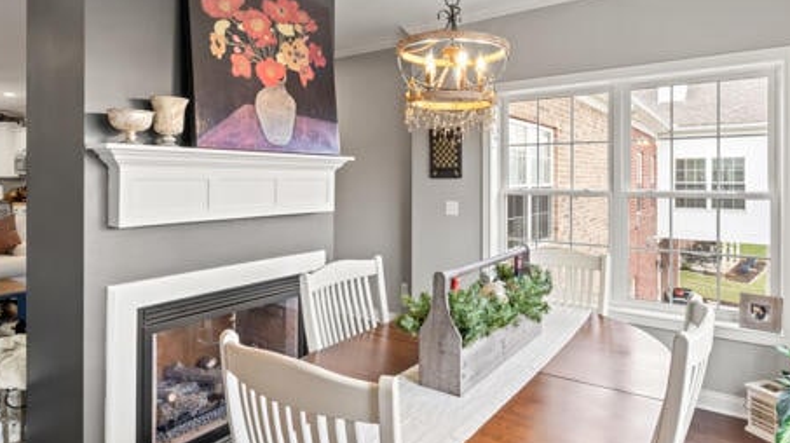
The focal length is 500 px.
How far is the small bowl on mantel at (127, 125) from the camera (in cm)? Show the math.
Edges: (106, 116), (153, 116)
True size ≈ 18.3 cm
Apparent size = 153 - 106 = 47 px
Depth = focal length · true size / apparent size = 500 · 18.3 / 47 = 194.7 cm
